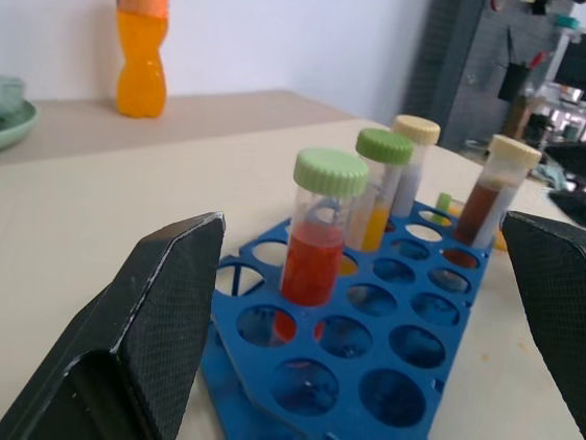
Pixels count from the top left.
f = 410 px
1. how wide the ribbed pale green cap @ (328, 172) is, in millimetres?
32
